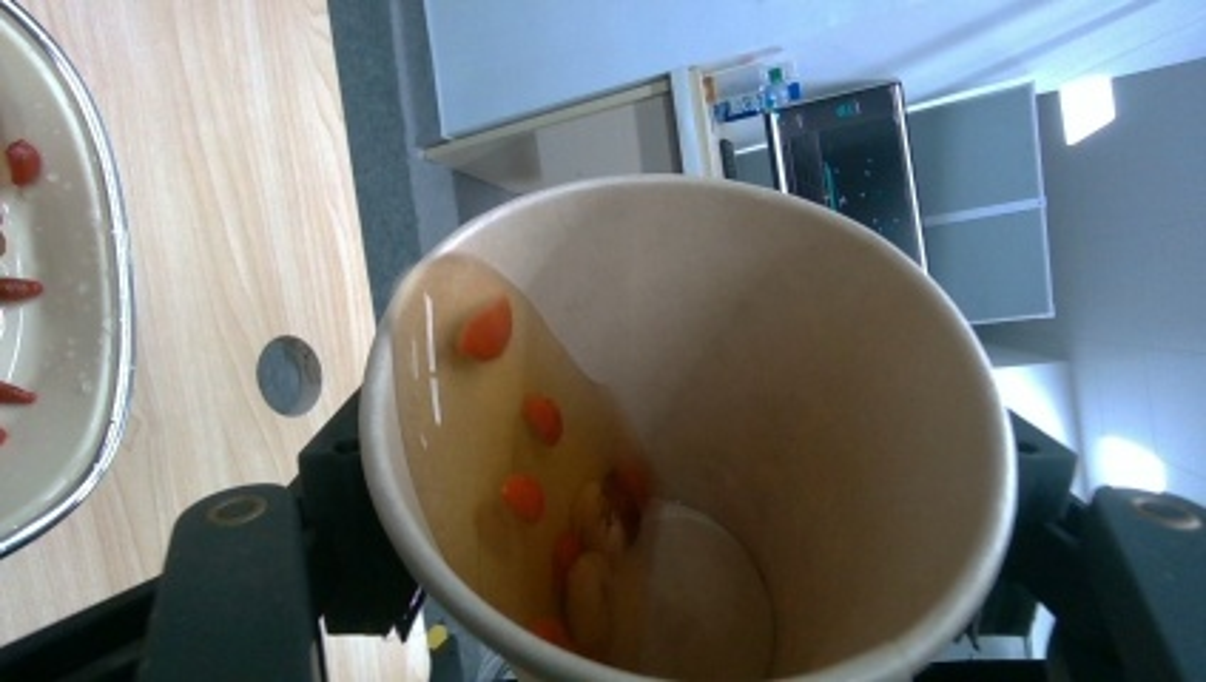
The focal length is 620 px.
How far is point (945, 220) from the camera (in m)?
1.877
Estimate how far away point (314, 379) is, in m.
0.391
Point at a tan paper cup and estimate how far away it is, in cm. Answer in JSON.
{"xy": [777, 348], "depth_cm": 10.8}
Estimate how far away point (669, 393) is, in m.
0.128
